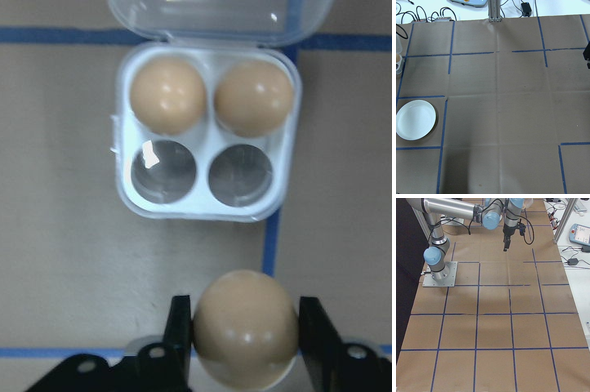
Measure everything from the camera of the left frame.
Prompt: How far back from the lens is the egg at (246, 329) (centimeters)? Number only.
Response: 13.1

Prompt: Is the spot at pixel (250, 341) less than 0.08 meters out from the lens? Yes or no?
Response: no

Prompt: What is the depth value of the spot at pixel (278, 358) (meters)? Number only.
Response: 0.131

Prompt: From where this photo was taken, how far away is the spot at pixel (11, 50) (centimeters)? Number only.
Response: 23.8

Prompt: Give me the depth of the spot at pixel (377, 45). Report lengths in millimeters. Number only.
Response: 239

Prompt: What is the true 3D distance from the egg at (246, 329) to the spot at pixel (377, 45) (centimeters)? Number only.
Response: 20.4

